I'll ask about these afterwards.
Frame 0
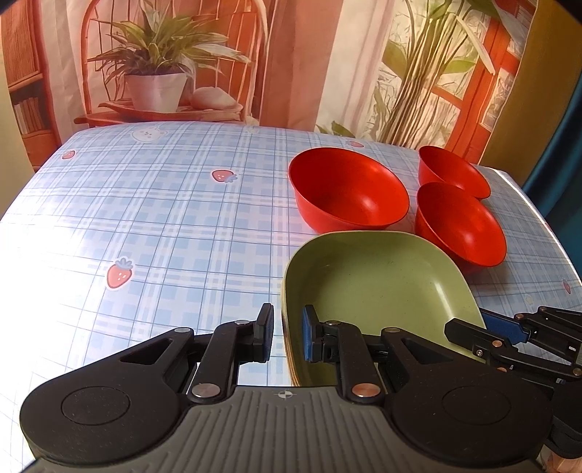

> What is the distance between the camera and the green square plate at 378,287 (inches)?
7.7 in
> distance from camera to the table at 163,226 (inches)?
9.0 in
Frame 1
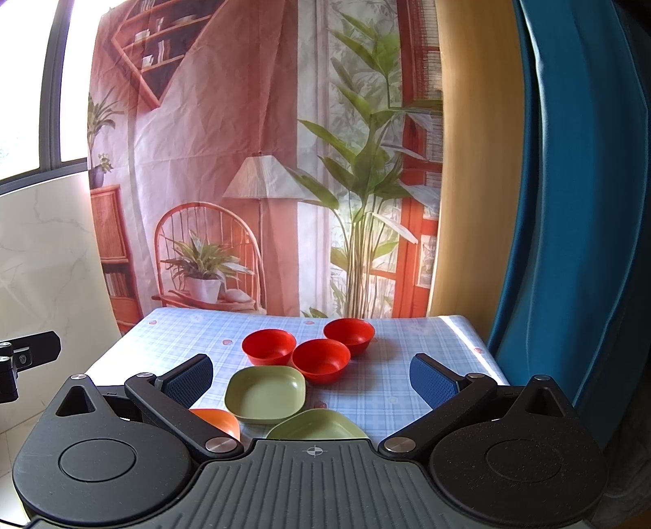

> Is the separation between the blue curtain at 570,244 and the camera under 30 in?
yes
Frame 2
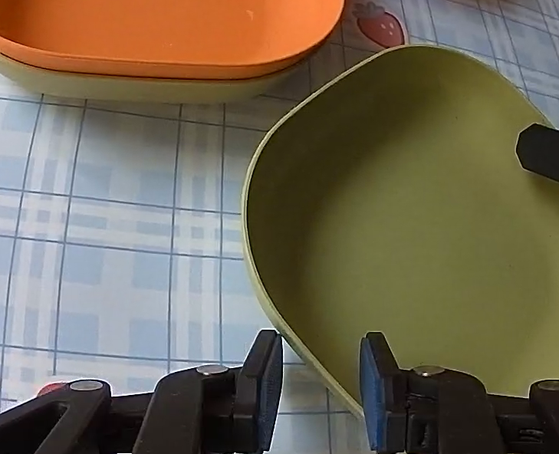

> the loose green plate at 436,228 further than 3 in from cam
yes
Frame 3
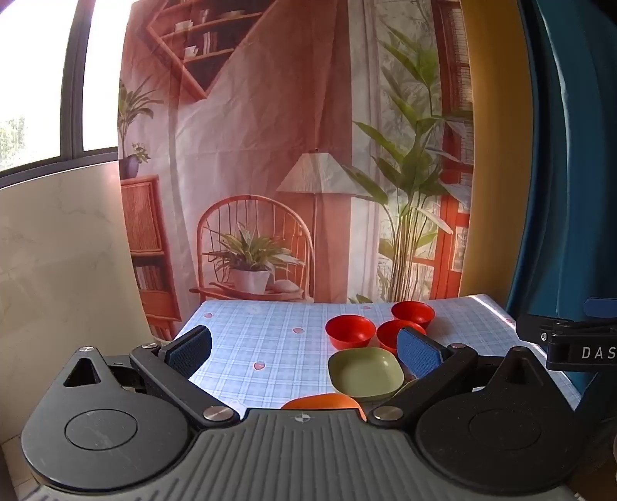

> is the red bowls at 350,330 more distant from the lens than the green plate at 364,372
yes
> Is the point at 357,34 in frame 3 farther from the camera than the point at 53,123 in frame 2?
yes
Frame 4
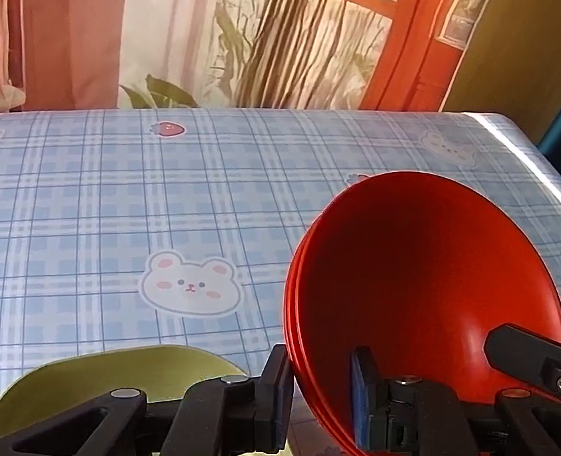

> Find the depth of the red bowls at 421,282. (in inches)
7.9 in
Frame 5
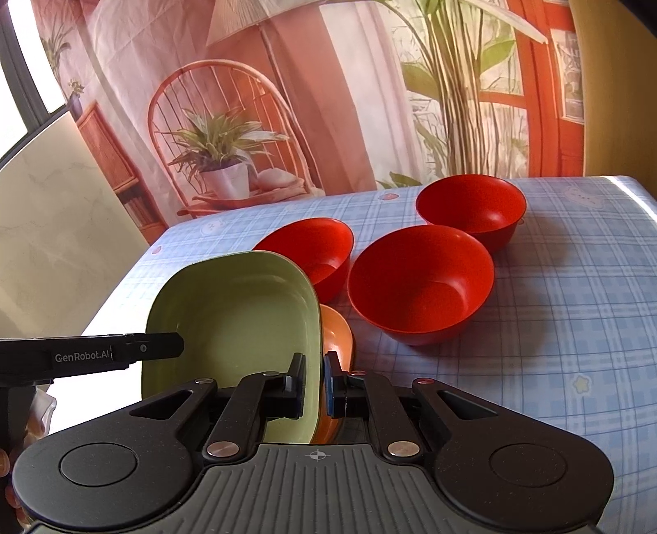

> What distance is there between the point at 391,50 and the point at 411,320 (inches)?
16.0 in
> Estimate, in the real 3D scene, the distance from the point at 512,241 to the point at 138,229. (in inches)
44.6 in
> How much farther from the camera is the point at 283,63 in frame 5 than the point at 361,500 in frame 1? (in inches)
15.1 in
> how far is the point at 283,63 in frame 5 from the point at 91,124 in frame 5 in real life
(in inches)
26.7 in
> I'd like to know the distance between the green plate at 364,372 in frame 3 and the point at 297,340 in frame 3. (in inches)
7.4 in
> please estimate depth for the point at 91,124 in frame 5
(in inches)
25.7 in
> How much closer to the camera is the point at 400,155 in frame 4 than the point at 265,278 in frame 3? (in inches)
18.2 in
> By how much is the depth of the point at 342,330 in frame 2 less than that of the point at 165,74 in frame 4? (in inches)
12.7 in
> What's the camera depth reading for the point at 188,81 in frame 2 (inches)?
6.1 in
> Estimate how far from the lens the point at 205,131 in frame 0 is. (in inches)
14.0 in
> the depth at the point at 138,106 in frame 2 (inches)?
7.3 in
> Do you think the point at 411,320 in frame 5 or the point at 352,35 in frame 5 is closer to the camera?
the point at 411,320 in frame 5
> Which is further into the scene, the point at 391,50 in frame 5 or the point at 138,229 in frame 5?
the point at 138,229 in frame 5
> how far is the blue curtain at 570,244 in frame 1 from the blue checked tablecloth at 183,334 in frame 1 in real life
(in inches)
35.5 in
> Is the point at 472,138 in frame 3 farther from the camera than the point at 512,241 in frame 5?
yes
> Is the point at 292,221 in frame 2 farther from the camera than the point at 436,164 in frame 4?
no
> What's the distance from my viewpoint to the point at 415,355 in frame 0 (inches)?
3.1 in
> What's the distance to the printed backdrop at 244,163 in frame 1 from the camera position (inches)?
31.9 in
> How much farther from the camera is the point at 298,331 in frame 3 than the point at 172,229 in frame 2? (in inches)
20.5 in
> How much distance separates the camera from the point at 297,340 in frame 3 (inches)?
26.1 in
